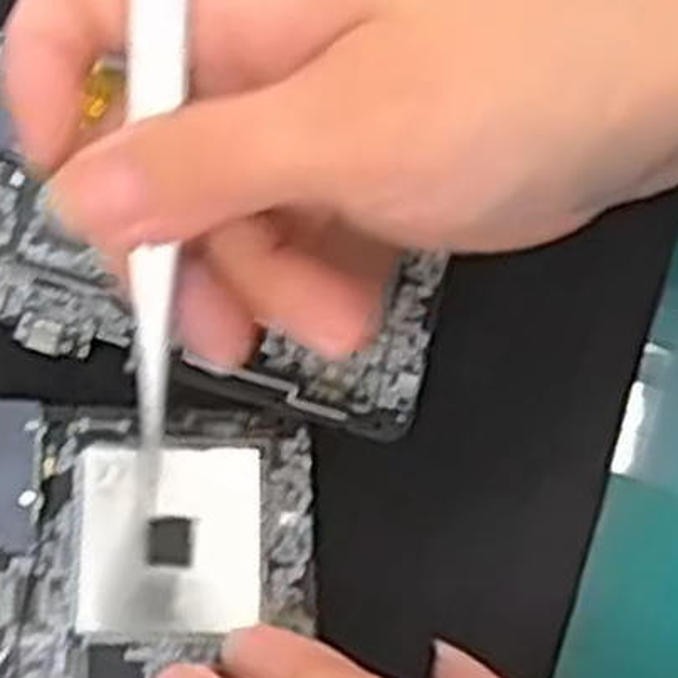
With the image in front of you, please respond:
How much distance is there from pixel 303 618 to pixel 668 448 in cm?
9.7

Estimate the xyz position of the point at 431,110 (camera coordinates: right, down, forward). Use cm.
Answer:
(1.6, -4.0, 22.8)

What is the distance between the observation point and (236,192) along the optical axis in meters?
0.227

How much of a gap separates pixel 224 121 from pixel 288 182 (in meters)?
0.015

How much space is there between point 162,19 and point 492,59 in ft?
0.200

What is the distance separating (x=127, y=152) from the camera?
229 mm

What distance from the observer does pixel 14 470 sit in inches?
11.50

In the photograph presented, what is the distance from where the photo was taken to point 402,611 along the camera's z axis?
0.987 ft

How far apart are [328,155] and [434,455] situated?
107 millimetres

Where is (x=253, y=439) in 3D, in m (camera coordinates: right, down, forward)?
(-0.020, 0.023, 0.304)

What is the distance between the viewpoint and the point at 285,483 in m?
0.305

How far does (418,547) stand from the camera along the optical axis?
0.306 meters

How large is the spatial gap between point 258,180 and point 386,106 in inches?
1.00

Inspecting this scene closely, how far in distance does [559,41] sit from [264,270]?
69mm

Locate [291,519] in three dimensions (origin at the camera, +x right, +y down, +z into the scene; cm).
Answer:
(-1.1, 4.0, 30.3)

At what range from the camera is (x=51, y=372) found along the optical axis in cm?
30.6

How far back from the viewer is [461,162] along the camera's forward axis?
0.232 meters

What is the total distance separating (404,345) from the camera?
1.031ft
